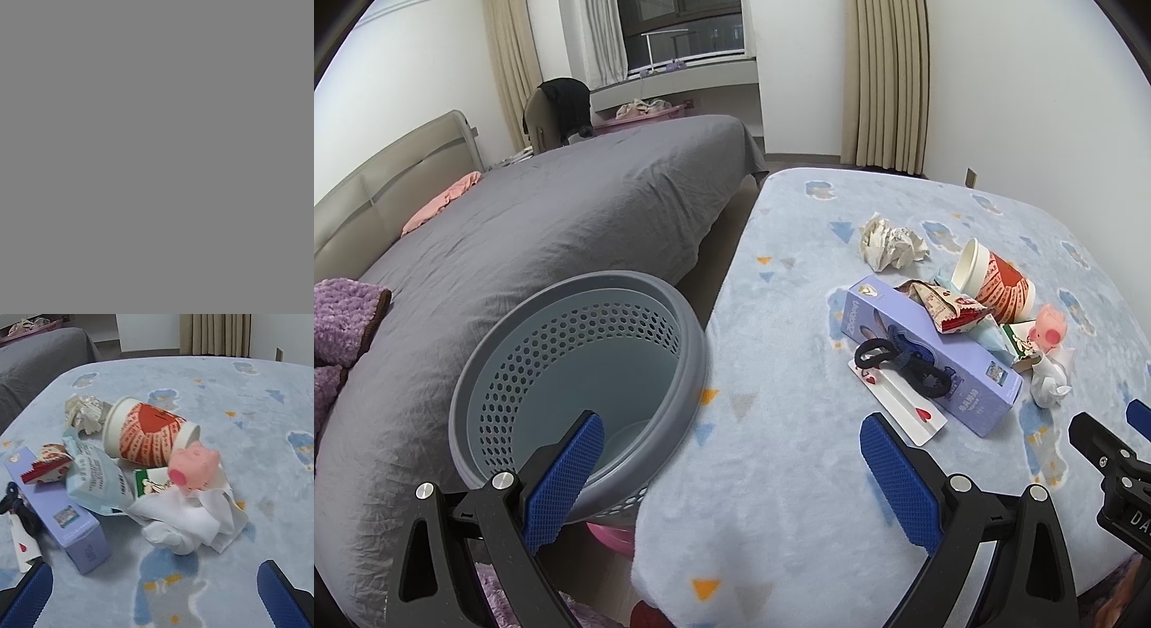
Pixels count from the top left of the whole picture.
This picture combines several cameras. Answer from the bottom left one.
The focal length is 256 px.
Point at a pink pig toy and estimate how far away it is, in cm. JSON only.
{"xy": [195, 463], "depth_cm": 18.9}
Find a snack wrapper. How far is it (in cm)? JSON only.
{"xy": [48, 463], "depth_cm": 18.6}
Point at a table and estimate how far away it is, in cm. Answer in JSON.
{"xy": [299, 473], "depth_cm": 25.0}
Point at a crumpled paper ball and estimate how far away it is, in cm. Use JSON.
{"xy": [84, 413], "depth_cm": 29.6}
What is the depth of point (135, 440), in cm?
23.7
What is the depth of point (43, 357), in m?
0.807
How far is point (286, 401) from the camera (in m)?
0.367
